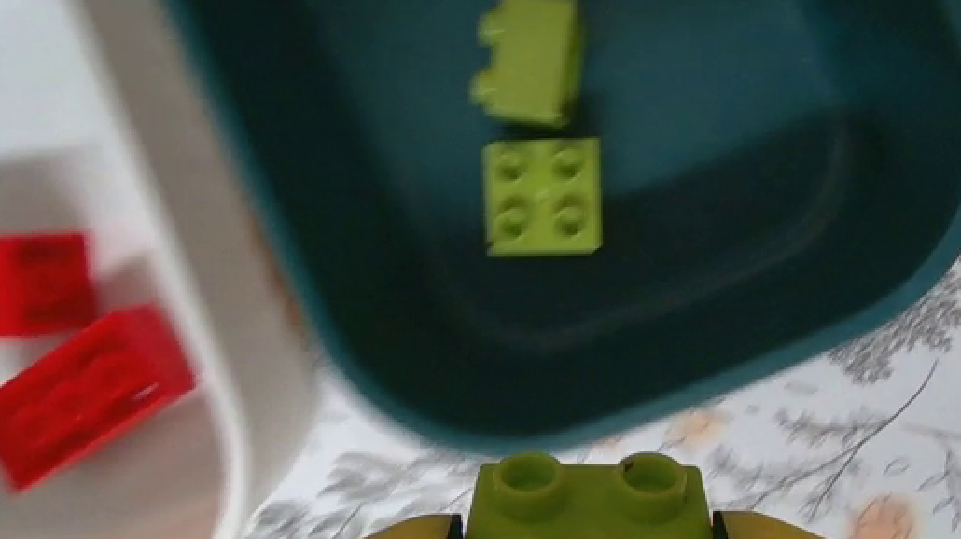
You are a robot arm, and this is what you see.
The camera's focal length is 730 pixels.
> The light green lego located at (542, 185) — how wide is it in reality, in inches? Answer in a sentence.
The width across the light green lego located at (542, 185) works out to 1.3in.
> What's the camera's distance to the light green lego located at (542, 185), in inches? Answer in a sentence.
The picture puts the light green lego located at (542, 185) at a depth of 8.2in.
